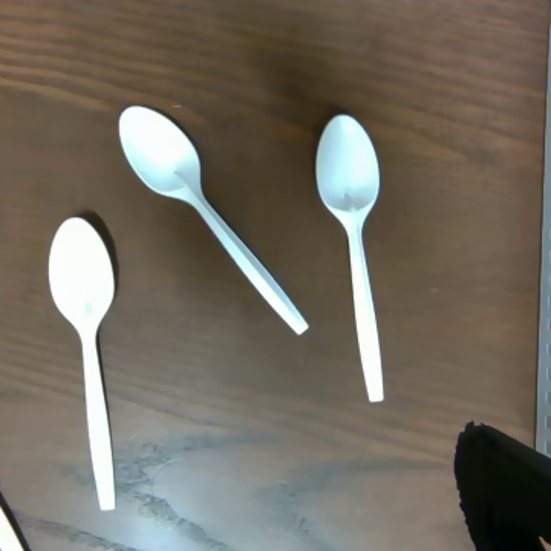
Operator: If you sort the white utensil handle at x=369, y=343 and the spoon at x=158, y=147 by x ascending, which is at index 0, the white utensil handle at x=369, y=343 or the spoon at x=158, y=147?
Robot: the spoon
Operator: If the white utensil handle at x=369, y=343 and the spoon at x=158, y=147 were accidentally swapped, on which side of the white utensil handle at x=369, y=343 would the spoon at x=158, y=147 then be, left or right?
Robot: right
Operator: If you scatter-plot the objects' pixel coordinates on matplotlib's default y-up axes without inverting them, which of the spoon at x=158, y=147 or the white utensil handle at x=369, y=343 is plotted lower?
Robot: the spoon
